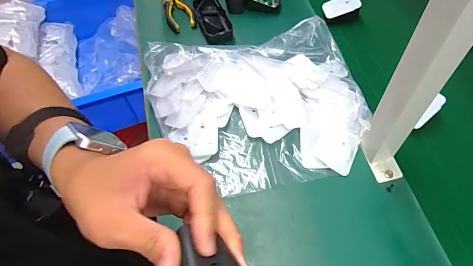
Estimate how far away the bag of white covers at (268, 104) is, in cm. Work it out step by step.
Opposite edges: (158, 126), (362, 93)
Real size ≈ 32.3 cm
Size in pixels = √((362 - 158)² + (126 - 93)²) = 207 px
Focal length ≈ 330 px
Depth = focal length · real size / size in pixels = 330 · 32.3 / 207 = 51.5 cm
